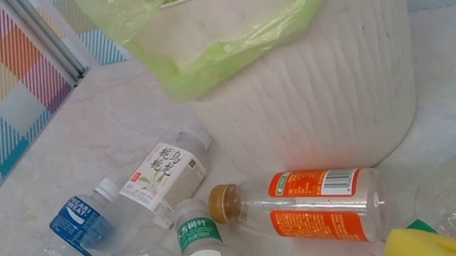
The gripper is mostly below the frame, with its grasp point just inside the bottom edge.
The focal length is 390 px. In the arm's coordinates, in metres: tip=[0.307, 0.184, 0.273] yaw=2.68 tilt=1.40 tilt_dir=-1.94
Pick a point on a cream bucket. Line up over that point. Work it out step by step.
Cream bucket: pixel (334, 74)
Going straight down, the gripper lands: below the image
Offset right in the image ≈ 0.066 m
Offset up in the image ≈ 0.196 m
Image right, in the arm's axes = (cos(yaw), sin(yaw)) = (cos(2.68), sin(2.68)) = (-0.895, 0.445)
Image up, in the arm's axes = (-sin(yaw), cos(yaw)) = (-0.445, -0.895)
Move = offset right · image right + offset up · image up = 0.066 · (-0.895, 0.445) + 0.196 · (-0.445, -0.895) = (-0.146, -0.146) m
Goal = tip + move = (0.307, 0.184) + (-0.146, -0.146) = (0.161, 0.038) m
Distance to move = √((-0.146)² + (-0.146)²) = 0.206 m
Lined up to begin with (within 0.02 m)? 0.206 ≥ 0.02, so no
